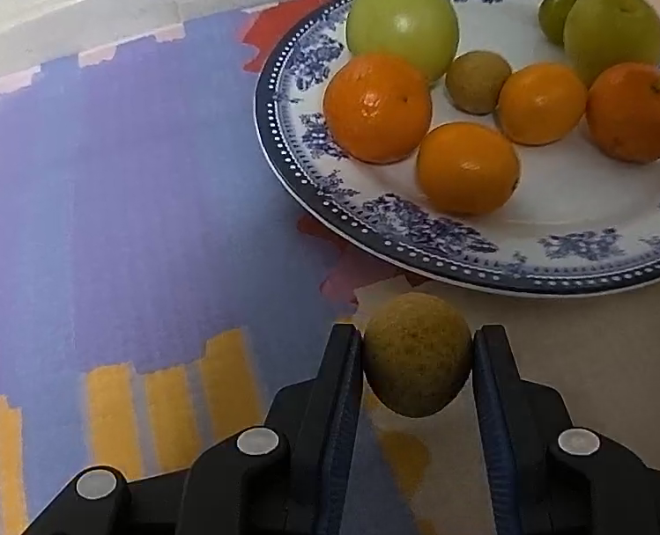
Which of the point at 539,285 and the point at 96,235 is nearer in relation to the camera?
the point at 539,285

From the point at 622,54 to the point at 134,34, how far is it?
0.817 ft

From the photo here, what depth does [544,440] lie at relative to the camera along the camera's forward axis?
0.081m

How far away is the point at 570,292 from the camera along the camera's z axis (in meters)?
0.151

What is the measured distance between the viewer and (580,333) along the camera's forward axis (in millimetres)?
156

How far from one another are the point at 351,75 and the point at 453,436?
126 mm

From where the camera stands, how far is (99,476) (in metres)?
0.075

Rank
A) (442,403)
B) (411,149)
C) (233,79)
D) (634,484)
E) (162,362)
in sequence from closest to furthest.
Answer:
(634,484)
(442,403)
(162,362)
(411,149)
(233,79)

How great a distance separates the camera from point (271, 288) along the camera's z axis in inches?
7.05

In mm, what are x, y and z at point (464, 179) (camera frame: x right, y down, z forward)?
(44, -29, 171)

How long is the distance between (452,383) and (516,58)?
191mm

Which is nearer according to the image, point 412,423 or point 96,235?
point 412,423

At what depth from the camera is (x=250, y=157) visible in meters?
0.216

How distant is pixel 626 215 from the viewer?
0.567 feet

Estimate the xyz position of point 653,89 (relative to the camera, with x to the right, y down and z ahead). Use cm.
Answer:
(12.1, -6.6, 16.9)

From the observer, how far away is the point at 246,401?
0.514 feet

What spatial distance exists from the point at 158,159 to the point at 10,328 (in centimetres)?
9.4

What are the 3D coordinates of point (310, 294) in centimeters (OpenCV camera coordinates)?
(-0.6, 0.9, 17.6)

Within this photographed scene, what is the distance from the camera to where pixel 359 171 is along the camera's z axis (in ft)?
0.635

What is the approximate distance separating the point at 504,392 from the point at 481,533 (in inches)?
2.35

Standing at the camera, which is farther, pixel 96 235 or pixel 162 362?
pixel 96 235

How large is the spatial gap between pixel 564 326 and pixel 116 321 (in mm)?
148

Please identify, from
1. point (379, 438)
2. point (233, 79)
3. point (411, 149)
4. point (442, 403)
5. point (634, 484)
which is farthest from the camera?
point (233, 79)
